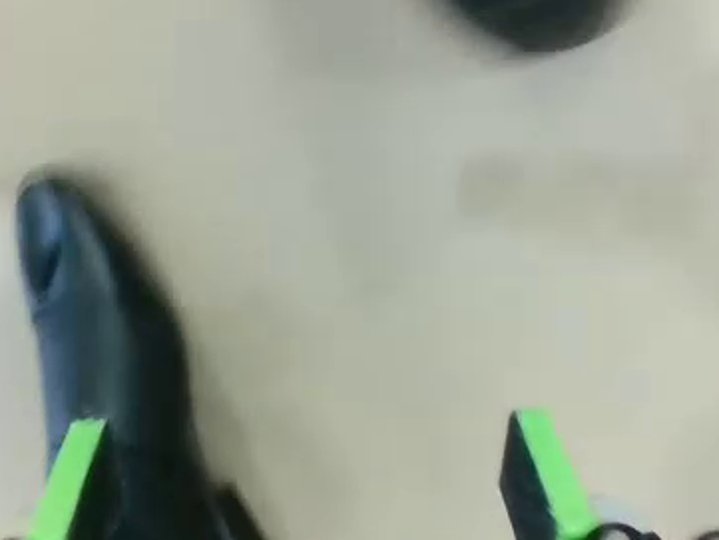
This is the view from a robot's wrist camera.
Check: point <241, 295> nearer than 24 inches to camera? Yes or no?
Yes

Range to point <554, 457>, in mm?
118 millimeters.

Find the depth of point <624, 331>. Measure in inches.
The camera is 11.2 inches from point <624, 331>.

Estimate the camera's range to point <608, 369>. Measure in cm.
Roughly 29.1 centimeters from the viewpoint.

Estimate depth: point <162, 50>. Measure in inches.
Approximately 12.8 inches.

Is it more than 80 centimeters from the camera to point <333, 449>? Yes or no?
No

